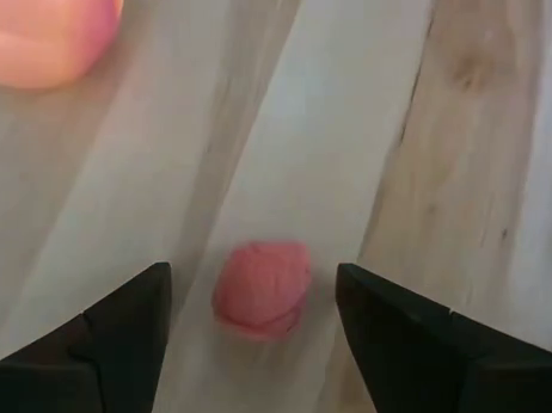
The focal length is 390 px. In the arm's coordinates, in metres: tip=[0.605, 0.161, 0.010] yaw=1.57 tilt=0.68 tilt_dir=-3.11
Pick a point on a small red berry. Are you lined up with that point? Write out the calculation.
Small red berry: at (262, 287)
Going straight down, the gripper lands at: (265, 279)
Error right in the image ≈ -0.001 m
Error up in the image ≈ -0.004 m
Image right, in the arm's axes = (cos(yaw), sin(yaw)) = (cos(1.57), sin(1.57)) = (0.001, 1.000)
Image up, in the arm's axes = (-sin(yaw), cos(yaw)) = (-1.000, 0.001)
Move = error right × image right + error up × image up = -0.001 × (0.001, 1.000) + (-0.004) × (-1.000, 0.001) = (0.004, -0.001) m
New position = tip + move = (0.605, 0.161) + (0.004, -0.001) = (0.609, 0.160) m
Length of the move = √(0.004² + (-0.001)²) = 0.004 m
Lined up (within 0.02 m)? 0.004 < 0.02, so yes
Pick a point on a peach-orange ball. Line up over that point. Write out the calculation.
Peach-orange ball: at (28, 39)
Going straight down, the gripper lands at: (265, 279)
Error right in the image ≈ -0.063 m
Error up in the image ≈ 0.060 m
Image right, in the arm's axes = (cos(yaw), sin(yaw)) = (cos(1.57), sin(1.57)) = (0.001, 1.000)
Image up, in the arm's axes = (-sin(yaw), cos(yaw)) = (-1.000, 0.001)
Move = error right × image right + error up × image up = -0.063 × (0.001, 1.000) + 0.060 × (-1.000, 0.001) = (-0.060, -0.063) m
New position = tip + move = (0.605, 0.161) + (-0.060, -0.063) = (0.545, 0.098) m
Length of the move = √((-0.060)² + (-0.063)²) = 0.087 m
Lined up already (within 0.02 m)? 0.087 ≥ 0.02, so no
